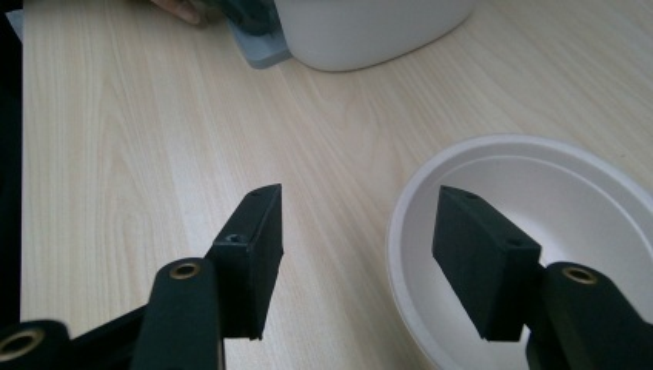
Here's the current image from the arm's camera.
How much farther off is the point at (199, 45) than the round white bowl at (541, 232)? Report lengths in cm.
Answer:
9.7cm
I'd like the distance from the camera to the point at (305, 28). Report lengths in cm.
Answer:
22.9cm
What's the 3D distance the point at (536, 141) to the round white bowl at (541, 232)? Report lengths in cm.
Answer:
5.6cm
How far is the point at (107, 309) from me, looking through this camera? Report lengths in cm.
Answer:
19.8cm
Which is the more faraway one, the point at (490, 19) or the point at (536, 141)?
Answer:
the point at (490, 19)
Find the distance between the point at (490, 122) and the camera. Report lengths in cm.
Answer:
23.6cm
